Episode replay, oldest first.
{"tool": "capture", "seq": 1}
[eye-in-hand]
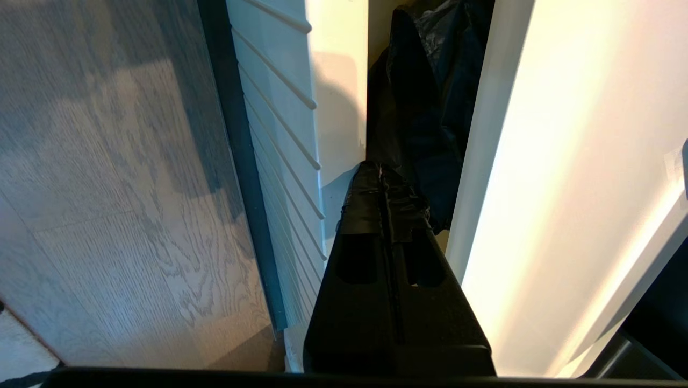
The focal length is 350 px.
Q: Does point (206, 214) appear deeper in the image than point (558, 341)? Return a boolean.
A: True
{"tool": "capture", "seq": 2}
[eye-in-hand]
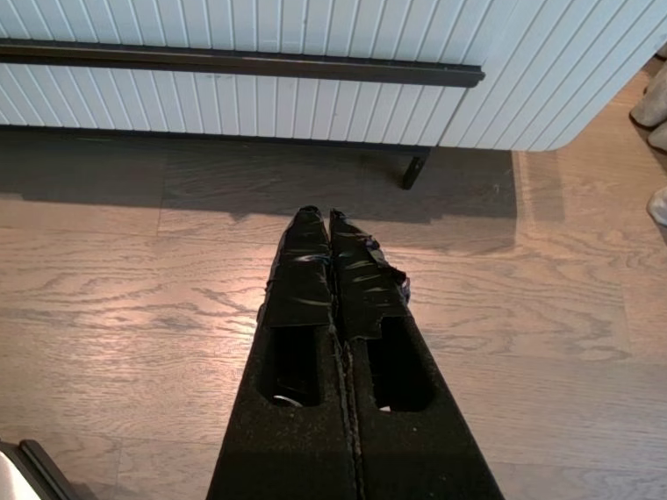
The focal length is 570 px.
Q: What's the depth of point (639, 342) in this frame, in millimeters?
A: It's 750 millimetres away.
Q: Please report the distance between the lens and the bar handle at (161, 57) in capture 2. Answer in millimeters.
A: Approximately 519 millimetres.
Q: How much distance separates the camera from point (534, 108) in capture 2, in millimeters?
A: 612 millimetres, roughly.
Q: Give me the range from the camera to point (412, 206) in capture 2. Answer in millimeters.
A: Estimated at 785 millimetres.
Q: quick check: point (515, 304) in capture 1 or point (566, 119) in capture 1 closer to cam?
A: Closer: point (566, 119) in capture 1
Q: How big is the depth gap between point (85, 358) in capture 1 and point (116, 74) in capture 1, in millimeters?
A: Point (85, 358) in capture 1 is farther by 203 millimetres.
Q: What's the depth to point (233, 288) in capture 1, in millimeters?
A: 689 millimetres.
